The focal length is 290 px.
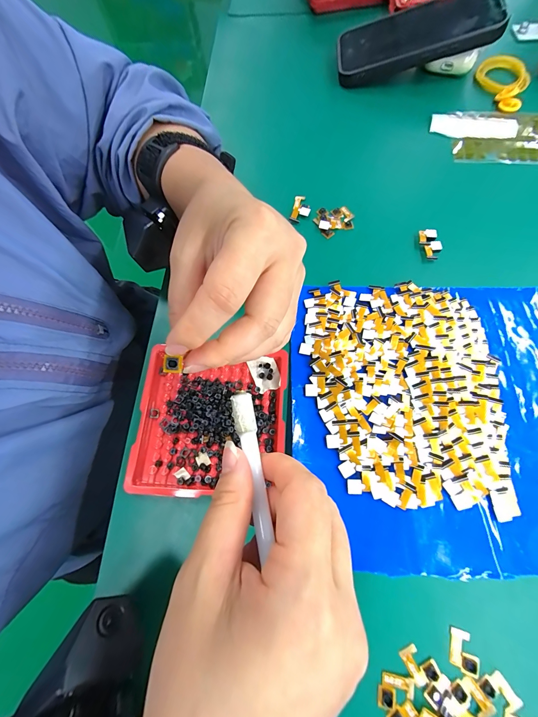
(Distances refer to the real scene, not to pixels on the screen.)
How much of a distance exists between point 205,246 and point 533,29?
0.50 m

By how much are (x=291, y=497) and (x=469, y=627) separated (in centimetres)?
14.5

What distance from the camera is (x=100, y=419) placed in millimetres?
231

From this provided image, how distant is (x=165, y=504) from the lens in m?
0.19

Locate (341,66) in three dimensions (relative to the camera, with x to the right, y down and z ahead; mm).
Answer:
(79, -317, 303)

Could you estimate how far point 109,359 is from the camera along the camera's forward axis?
223 millimetres

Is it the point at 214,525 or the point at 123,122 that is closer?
the point at 214,525

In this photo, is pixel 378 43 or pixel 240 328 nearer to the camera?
pixel 240 328

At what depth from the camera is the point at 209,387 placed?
0.673 ft

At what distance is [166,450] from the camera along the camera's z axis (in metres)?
0.20

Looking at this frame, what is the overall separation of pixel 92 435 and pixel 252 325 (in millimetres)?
178

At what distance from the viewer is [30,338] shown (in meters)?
0.18

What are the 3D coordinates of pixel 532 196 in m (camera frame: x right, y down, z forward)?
(0.284, -0.174, 0.297)

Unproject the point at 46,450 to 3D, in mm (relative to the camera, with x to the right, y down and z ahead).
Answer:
(-147, 61, 193)

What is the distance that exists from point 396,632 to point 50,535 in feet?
0.76

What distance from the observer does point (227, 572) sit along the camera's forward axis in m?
0.10

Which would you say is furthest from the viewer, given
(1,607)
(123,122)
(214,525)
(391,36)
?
(391,36)

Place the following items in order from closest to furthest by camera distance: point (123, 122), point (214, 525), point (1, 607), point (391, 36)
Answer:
point (214, 525) → point (1, 607) → point (123, 122) → point (391, 36)

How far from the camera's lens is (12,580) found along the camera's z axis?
183 millimetres

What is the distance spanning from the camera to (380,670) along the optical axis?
15.3 centimetres

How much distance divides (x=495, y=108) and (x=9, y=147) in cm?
44.1

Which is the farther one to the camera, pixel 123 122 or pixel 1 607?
pixel 123 122

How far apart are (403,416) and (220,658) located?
16.1 cm
